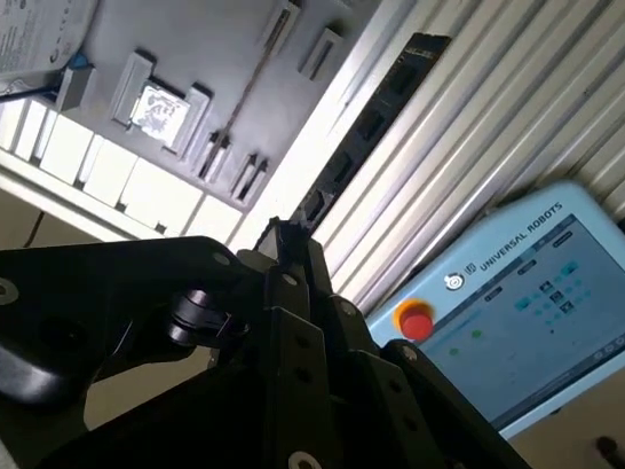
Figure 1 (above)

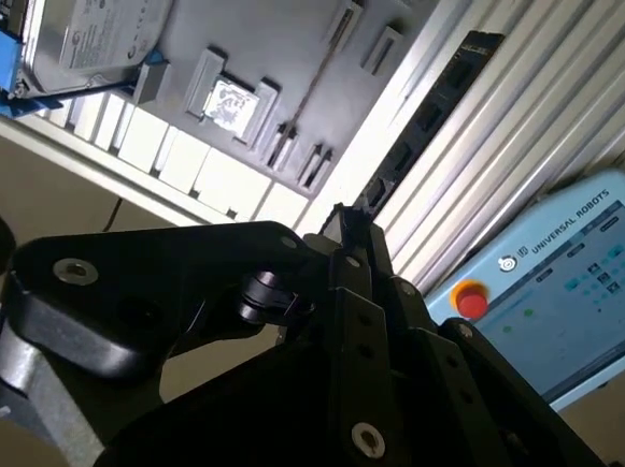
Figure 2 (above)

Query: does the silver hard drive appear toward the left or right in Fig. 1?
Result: left
